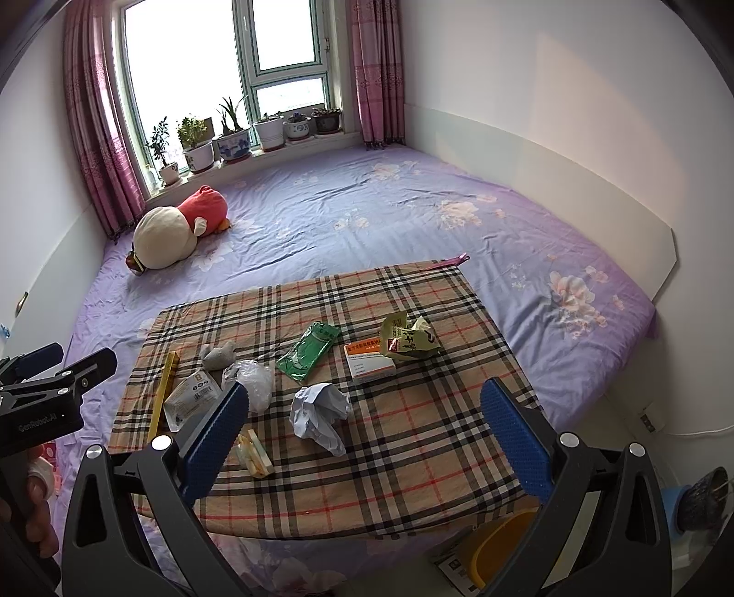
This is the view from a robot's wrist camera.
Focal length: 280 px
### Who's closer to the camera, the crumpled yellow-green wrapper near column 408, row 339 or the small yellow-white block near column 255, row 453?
I'd say the small yellow-white block.

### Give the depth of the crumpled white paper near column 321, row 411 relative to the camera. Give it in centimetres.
About 25.4 centimetres.

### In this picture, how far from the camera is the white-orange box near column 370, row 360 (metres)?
It's 0.318 metres away.

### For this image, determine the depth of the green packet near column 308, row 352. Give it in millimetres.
343 millimetres.

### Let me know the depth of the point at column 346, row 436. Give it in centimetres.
Approximately 26.7 centimetres.

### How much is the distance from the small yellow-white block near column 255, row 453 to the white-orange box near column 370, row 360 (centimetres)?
Straight line: 16.4 centimetres.

